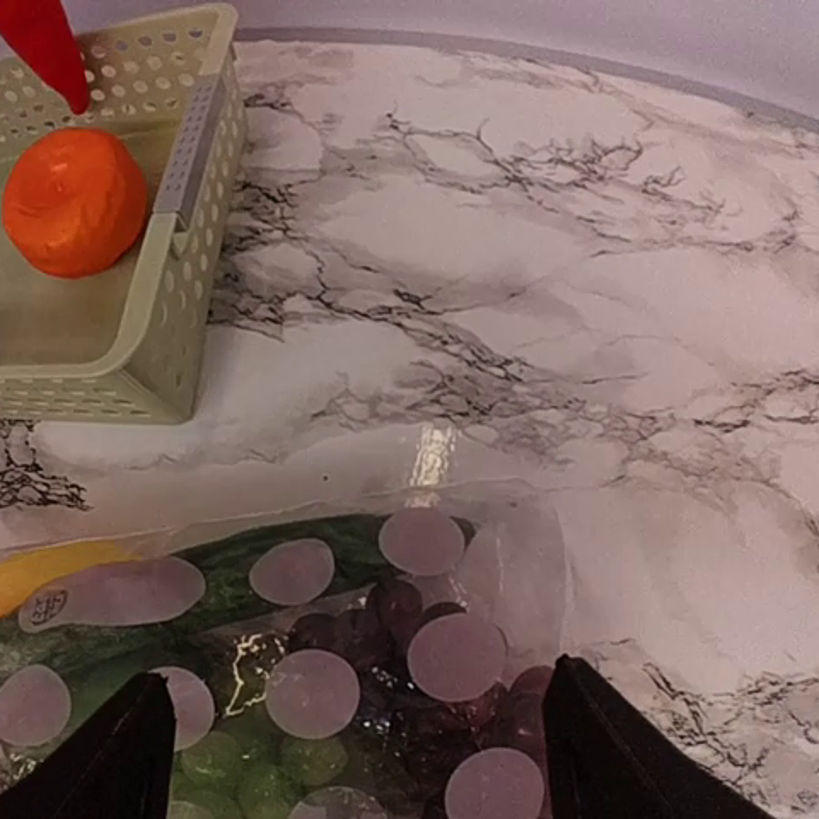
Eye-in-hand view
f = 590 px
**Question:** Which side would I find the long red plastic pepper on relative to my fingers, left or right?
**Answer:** left

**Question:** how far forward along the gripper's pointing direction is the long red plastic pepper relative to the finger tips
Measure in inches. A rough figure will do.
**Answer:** 8 inches

